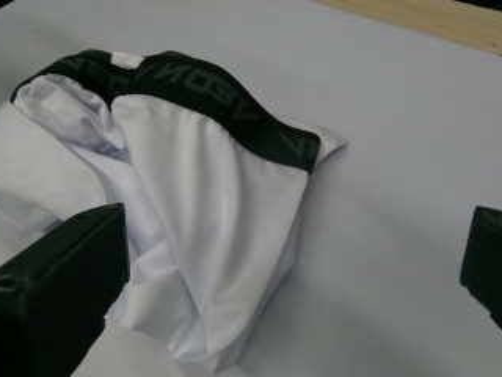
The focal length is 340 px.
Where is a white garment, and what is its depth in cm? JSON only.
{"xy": [138, 131], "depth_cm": 17.7}
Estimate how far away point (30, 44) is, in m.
0.385
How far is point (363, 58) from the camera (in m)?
0.282
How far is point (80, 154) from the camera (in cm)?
18.9
